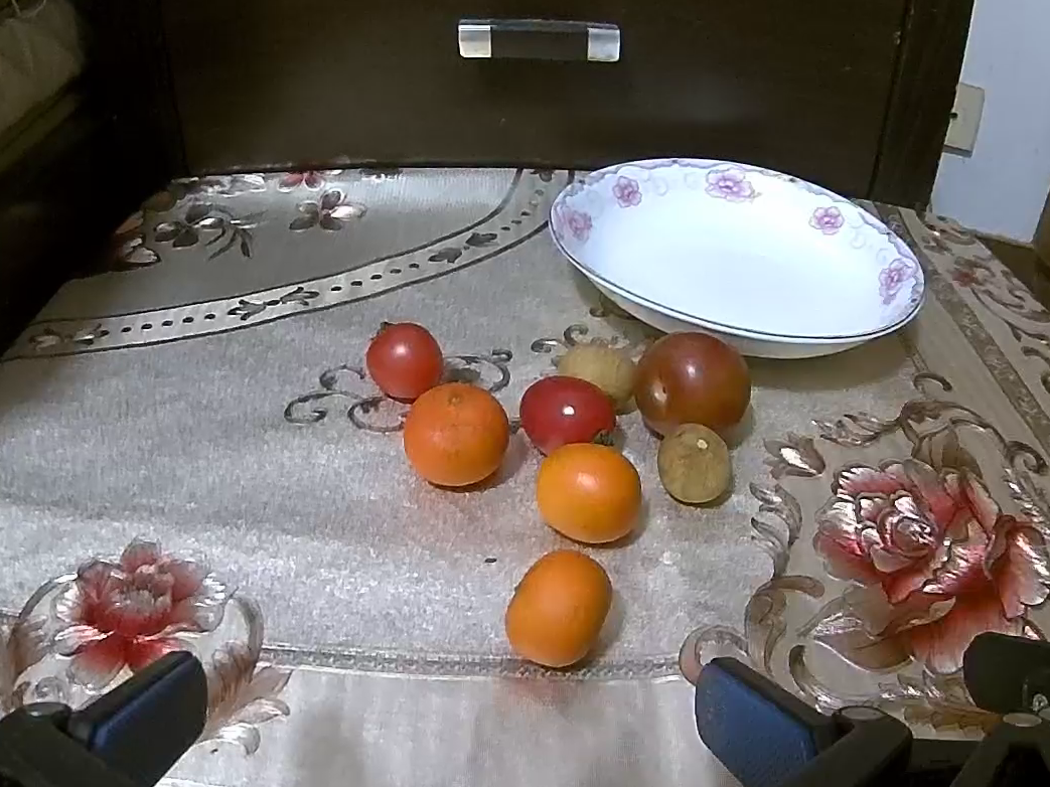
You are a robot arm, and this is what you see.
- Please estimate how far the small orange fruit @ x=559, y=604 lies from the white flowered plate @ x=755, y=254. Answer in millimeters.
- 257mm.
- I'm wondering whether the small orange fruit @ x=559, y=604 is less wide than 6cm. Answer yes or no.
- Yes.
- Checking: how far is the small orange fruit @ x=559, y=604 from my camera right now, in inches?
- 7.4in.
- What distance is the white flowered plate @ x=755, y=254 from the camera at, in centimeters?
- 35.0cm.
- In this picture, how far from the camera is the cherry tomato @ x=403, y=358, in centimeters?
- 27.2cm.
